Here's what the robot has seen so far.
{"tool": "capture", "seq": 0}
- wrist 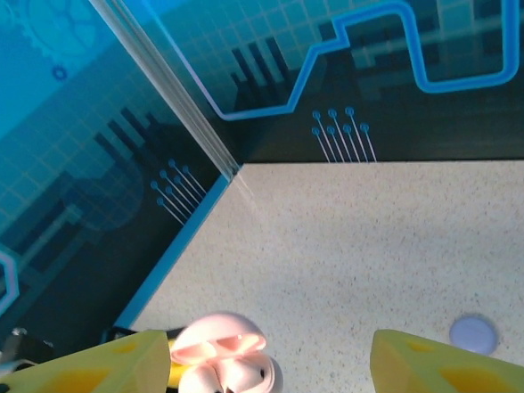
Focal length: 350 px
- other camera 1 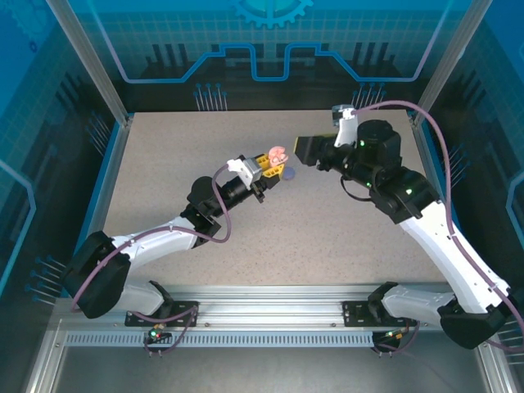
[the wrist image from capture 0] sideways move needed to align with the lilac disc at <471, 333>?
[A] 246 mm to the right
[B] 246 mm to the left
A
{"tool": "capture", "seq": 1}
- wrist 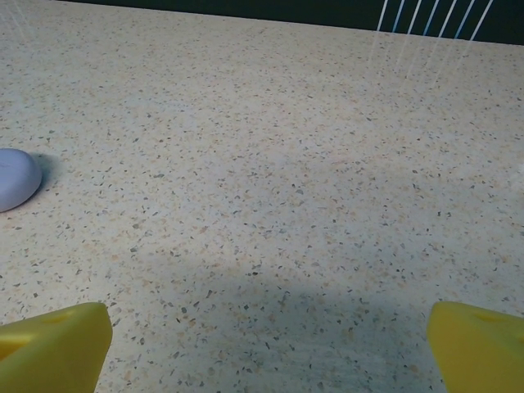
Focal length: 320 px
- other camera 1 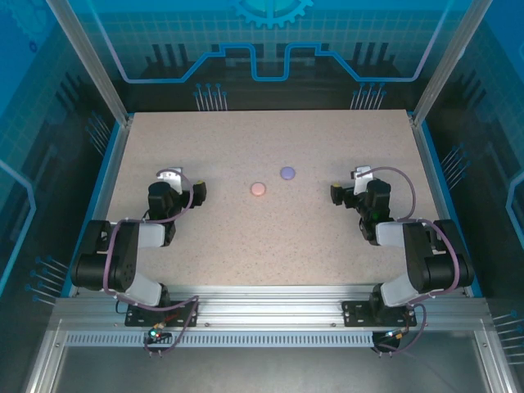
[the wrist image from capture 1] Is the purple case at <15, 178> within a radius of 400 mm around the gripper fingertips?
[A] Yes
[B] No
A
